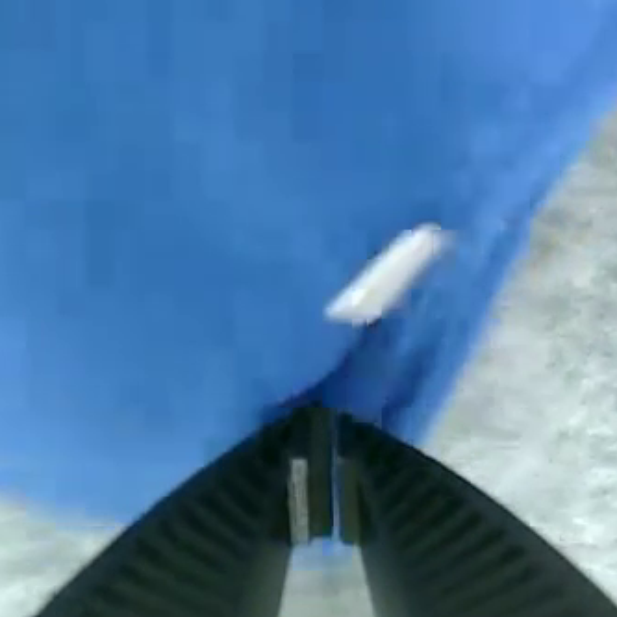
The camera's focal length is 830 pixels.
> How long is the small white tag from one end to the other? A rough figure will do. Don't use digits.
Twenty-three millimetres.
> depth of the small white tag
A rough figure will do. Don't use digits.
One hundred thirty-six millimetres.
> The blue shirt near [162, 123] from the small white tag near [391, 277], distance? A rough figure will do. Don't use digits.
Forty-three millimetres.
